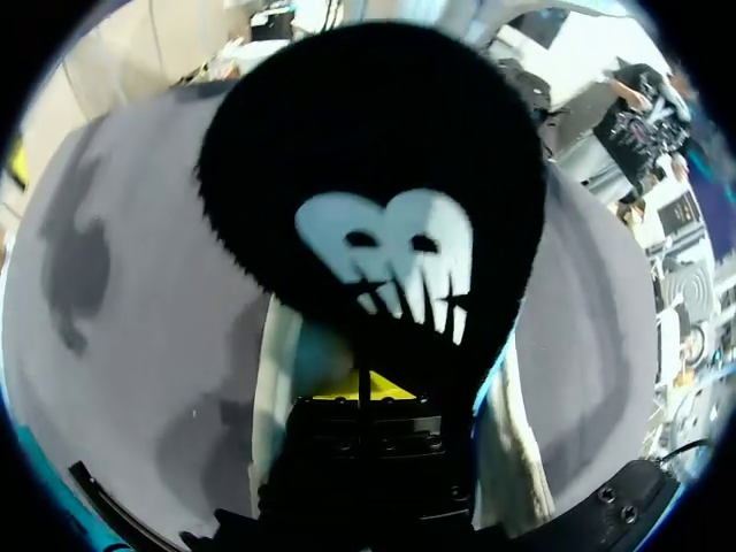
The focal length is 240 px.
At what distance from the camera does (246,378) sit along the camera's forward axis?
0.123 m

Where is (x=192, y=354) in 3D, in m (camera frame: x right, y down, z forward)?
(-0.108, 0.046, 0.119)

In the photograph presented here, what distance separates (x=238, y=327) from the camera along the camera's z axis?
0.427ft

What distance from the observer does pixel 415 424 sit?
0.064m

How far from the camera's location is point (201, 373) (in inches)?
4.61

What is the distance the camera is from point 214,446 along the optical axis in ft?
0.342

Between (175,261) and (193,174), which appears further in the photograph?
(193,174)

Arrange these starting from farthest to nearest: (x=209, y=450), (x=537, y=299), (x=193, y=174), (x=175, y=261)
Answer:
(x=537, y=299), (x=193, y=174), (x=175, y=261), (x=209, y=450)

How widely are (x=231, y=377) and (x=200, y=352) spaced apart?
26 millimetres

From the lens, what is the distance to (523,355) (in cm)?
15.8

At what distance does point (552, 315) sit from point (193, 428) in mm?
297

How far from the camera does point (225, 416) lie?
113mm

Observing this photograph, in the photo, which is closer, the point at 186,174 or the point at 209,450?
the point at 209,450

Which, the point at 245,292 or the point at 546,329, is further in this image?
the point at 546,329

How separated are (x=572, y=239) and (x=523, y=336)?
0.164 m

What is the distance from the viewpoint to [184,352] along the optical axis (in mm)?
118

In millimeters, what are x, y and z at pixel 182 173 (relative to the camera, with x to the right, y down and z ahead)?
(-159, -95, 150)

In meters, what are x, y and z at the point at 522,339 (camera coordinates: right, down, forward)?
(0.125, 0.046, 0.161)

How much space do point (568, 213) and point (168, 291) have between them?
426 millimetres

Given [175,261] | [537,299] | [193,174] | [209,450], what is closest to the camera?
[209,450]

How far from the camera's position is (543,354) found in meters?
0.161

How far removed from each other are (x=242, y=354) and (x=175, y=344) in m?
0.051

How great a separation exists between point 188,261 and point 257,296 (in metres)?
0.060
